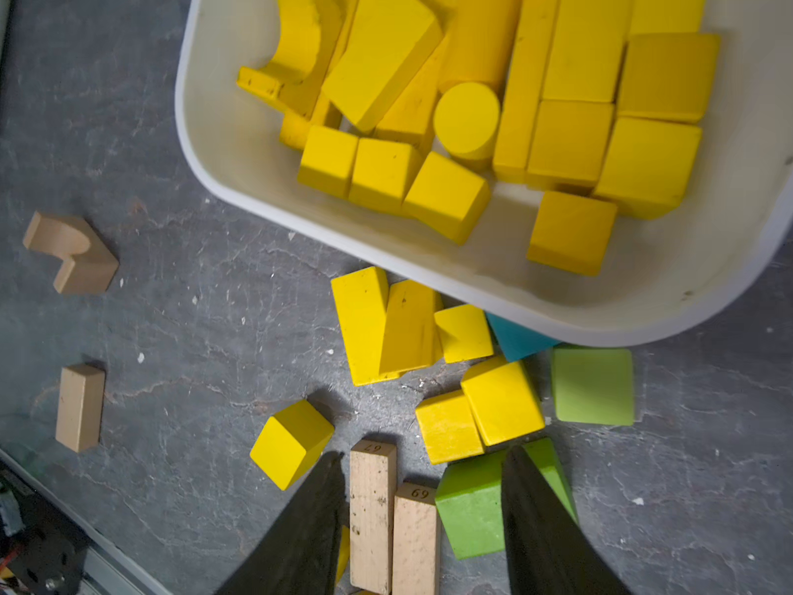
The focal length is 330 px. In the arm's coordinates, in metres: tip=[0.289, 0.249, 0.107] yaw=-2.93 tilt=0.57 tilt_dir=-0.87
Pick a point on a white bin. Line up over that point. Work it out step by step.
White bin: pixel (682, 263)
Going straight down, the gripper lands at: (466, 397)
Error right in the picture: about 0.085 m
Error up in the picture: about 0.059 m
Picture right, in the arm's axes = (cos(yaw), sin(yaw)) = (cos(-2.93), sin(-2.93)) = (-0.978, -0.210)
Picture up, in the arm's axes = (-sin(yaw), cos(yaw)) = (0.210, -0.978)
Move = error right * picture right + error up * picture up = 0.085 * (-0.978, -0.210) + 0.059 * (0.210, -0.978) = (-0.071, -0.076) m
New position = tip + move = (0.289, 0.249) + (-0.071, -0.076) = (0.218, 0.173) m
Distance to move = sqrt((-0.071)^2 + (-0.076)^2) = 0.104 m
Lined up to begin with (within 0.02 m)? 0.104 >= 0.02, so no
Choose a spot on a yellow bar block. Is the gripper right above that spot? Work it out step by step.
Yellow bar block: pixel (593, 23)
Going straight down, the gripper lands at: (466, 397)
Error right in the picture: about 0.058 m
Error up in the picture: about 0.156 m
Picture right, in the arm's axes = (cos(yaw), sin(yaw)) = (cos(-2.93), sin(-2.93)) = (-0.978, -0.210)
Picture up, in the arm's axes = (-sin(yaw), cos(yaw)) = (0.210, -0.978)
Move = error right * picture right + error up * picture up = 0.058 * (-0.978, -0.210) + 0.156 * (0.210, -0.978) = (-0.024, -0.165) m
New position = tip + move = (0.289, 0.249) + (-0.024, -0.165) = (0.265, 0.084) m
Distance to move = sqrt((-0.024)^2 + (-0.165)^2) = 0.167 m
Lined up (within 0.02 m)? 0.167 >= 0.02, so no
